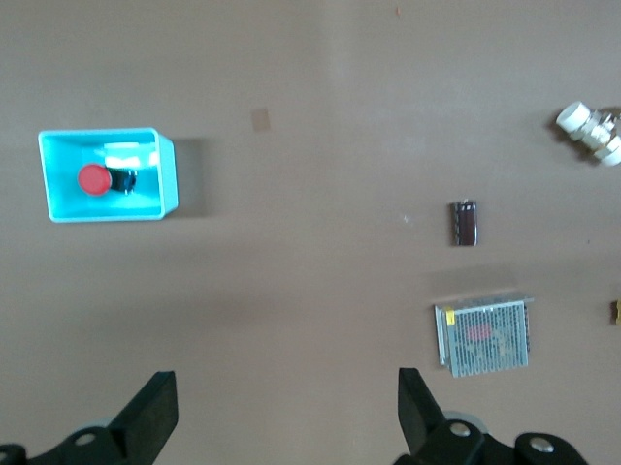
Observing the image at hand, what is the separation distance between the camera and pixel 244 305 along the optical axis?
56.0cm

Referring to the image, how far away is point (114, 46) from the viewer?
0.50 metres

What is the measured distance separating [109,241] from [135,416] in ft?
1.62

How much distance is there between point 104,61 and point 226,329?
41.3cm

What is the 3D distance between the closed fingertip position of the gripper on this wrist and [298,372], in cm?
43.9

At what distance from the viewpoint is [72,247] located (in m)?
0.55

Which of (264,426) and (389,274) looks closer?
(389,274)

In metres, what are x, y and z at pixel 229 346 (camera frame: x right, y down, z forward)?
(-0.128, 0.167, 0.571)

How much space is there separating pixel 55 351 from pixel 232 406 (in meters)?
0.28

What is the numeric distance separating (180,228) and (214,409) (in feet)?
0.95

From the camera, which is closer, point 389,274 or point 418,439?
point 418,439

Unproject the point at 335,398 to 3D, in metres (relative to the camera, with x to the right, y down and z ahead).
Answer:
(0.034, 0.253, 0.585)

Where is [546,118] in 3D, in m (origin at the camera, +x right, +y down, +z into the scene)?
(0.324, -0.164, 0.517)

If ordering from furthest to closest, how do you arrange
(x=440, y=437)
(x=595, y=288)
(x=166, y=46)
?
(x=595, y=288), (x=166, y=46), (x=440, y=437)

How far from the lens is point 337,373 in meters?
0.58

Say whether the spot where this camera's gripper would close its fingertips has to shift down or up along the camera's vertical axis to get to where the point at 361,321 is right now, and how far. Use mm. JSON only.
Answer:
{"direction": "down", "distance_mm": 65}

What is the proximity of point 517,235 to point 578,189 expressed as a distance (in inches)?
4.20

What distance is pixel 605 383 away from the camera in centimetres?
58.1

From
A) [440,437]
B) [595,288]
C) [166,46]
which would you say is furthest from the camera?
[595,288]

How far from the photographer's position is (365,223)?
0.54m

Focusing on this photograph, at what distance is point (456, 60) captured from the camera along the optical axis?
1.658 feet

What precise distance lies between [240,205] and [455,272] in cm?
32.9

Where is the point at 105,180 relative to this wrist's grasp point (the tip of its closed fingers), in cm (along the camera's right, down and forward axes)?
(-24.0, -13.0, 28.5)

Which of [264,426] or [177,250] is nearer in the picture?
[177,250]

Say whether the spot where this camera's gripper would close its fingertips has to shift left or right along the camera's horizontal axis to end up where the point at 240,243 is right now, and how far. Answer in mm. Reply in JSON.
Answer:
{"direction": "left", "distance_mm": 96}

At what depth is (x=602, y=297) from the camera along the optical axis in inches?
22.00

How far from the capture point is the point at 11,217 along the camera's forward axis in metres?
0.54
